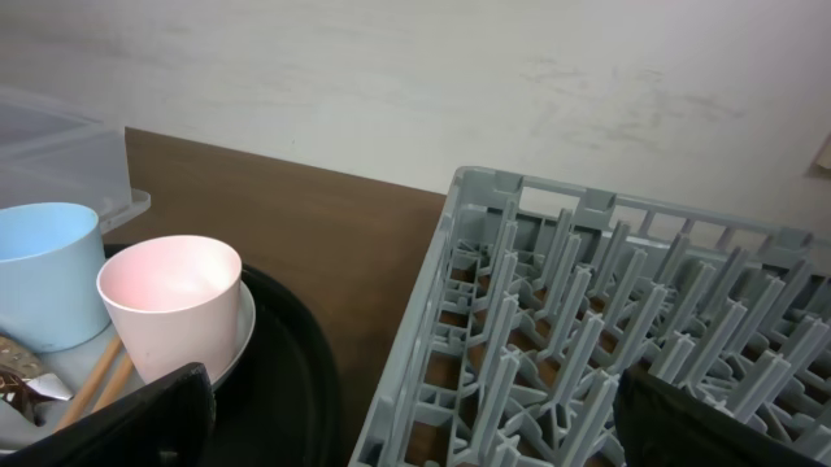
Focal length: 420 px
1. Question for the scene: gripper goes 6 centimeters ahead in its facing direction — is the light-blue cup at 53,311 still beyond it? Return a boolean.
true
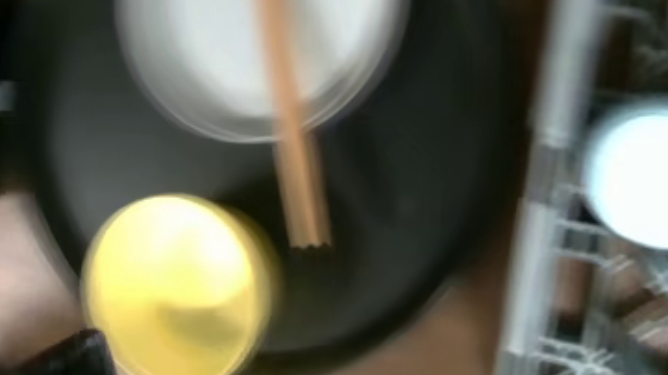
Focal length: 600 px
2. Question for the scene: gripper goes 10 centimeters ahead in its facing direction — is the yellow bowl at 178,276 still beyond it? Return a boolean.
true
